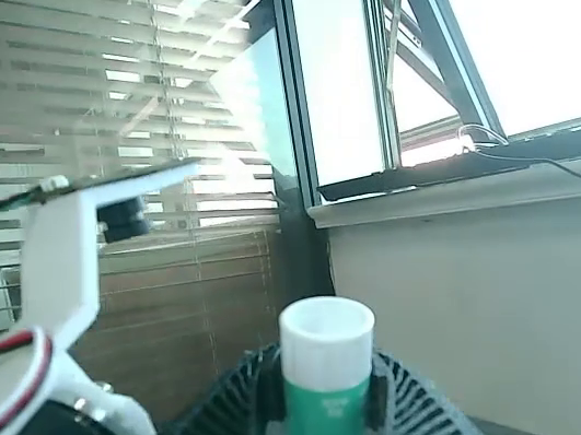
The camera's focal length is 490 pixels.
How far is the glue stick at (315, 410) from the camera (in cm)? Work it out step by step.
Actual span: about 1.9 cm
Edge pixels: (286, 410), (365, 410)
Span in the image = 365 - 286 = 79 px
Distance = focal length * actual span / span in the image = 490 * 1.9 / 79 = 11.8 cm
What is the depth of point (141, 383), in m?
0.56
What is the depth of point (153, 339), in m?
0.56
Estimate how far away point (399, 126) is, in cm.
75.1
